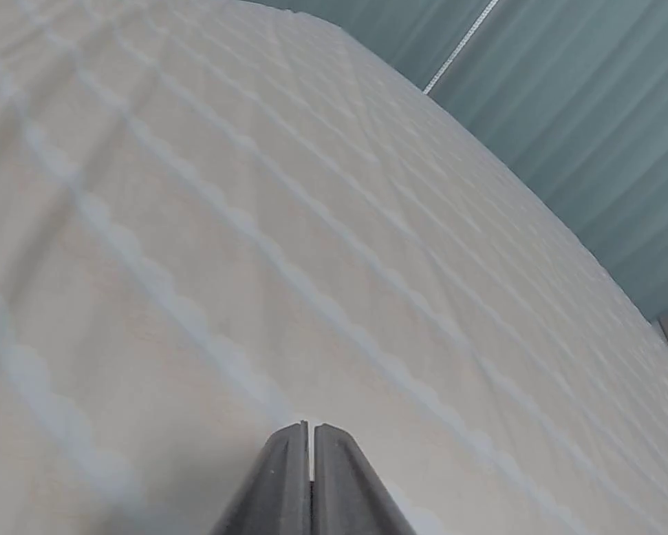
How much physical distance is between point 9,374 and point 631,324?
1066 mm

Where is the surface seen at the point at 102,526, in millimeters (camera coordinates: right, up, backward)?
(-83, -97, -99)

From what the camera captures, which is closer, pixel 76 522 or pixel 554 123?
pixel 76 522

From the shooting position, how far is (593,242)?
3.987 ft

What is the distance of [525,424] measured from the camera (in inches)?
10.76

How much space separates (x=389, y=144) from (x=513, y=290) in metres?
0.26

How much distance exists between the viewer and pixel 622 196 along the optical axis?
1.09m

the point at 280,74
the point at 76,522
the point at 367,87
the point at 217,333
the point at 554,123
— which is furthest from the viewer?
the point at 554,123

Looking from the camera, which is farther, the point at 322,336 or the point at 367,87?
the point at 367,87

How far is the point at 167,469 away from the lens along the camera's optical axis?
0.414 feet

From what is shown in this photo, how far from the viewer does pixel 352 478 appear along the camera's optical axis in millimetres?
74

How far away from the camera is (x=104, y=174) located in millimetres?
190

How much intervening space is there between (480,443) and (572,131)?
1.26 m

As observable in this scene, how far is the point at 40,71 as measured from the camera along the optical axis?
0.20 metres

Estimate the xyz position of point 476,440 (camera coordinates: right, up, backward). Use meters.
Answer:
(0.101, -0.122, -0.231)

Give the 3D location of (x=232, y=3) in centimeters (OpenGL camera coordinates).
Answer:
(-19.0, 50.9, -57.0)

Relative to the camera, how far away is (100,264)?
15.9 centimetres

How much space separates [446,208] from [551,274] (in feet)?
0.84

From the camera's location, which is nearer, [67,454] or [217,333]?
[67,454]

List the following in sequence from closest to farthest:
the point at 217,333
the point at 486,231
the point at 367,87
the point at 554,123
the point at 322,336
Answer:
the point at 217,333 → the point at 322,336 → the point at 486,231 → the point at 367,87 → the point at 554,123

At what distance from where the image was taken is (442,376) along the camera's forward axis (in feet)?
0.83

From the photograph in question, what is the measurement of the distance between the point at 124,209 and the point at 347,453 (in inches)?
7.10

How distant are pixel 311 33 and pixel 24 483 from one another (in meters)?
0.88
